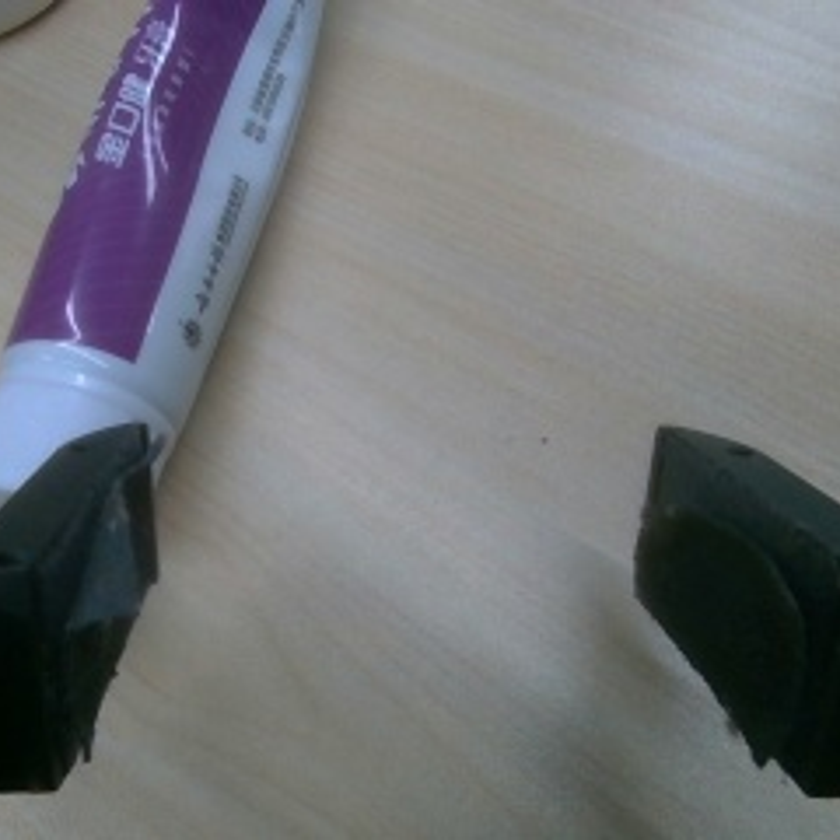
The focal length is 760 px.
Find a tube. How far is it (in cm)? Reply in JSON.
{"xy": [166, 197], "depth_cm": 12.8}
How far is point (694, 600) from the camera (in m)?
0.08
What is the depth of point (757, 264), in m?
0.14
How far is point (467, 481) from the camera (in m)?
0.13
